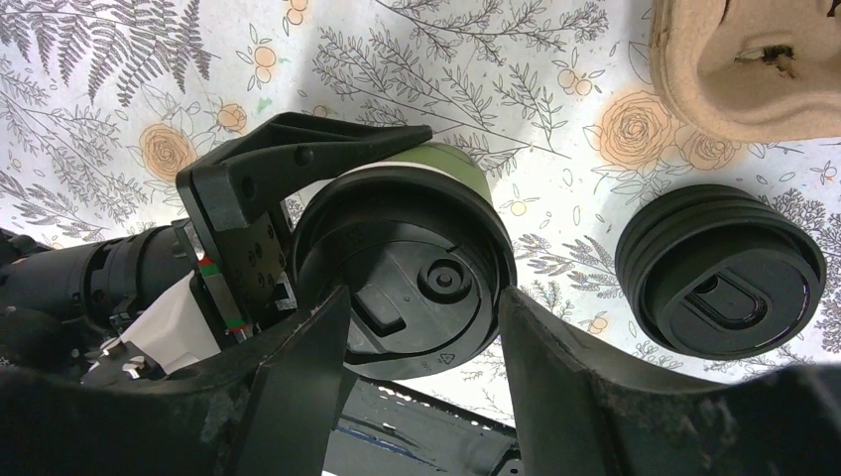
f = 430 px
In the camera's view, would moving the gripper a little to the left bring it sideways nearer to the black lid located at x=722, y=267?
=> no
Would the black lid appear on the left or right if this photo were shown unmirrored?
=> right
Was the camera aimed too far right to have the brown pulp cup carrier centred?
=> no
